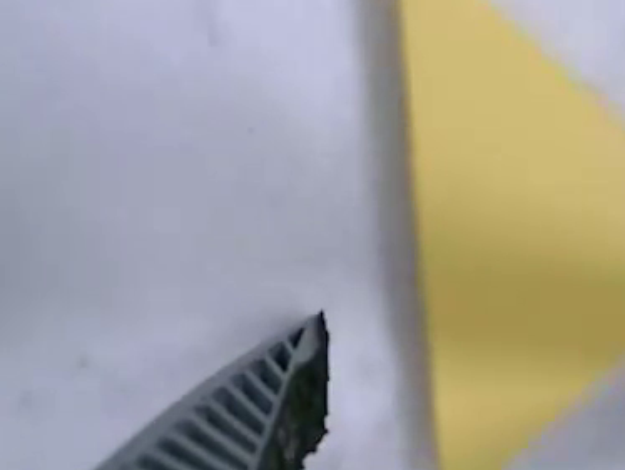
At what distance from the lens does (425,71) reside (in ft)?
0.345

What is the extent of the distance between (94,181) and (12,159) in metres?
0.012

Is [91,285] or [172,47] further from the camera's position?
[91,285]

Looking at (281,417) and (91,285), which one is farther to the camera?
(91,285)

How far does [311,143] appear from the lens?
11.6cm

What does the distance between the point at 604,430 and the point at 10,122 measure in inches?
4.54

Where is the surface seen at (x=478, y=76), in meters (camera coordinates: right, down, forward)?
(0.023, -0.022, 0.105)

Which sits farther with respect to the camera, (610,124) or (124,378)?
(124,378)

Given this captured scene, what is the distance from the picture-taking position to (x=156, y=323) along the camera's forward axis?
0.448ft

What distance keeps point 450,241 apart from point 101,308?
0.062m

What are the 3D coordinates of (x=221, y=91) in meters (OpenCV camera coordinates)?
(-0.013, -0.021, 0.112)

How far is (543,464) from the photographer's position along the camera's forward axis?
0.481ft

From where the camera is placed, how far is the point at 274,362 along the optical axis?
115 mm

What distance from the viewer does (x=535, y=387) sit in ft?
0.410

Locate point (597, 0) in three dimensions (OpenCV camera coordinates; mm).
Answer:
(39, -32, 101)

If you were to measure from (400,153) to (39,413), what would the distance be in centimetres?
8.6

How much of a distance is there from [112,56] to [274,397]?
0.177ft

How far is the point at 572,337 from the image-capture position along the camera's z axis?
0.121m

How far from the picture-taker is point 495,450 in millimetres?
131

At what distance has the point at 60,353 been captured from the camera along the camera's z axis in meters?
0.140
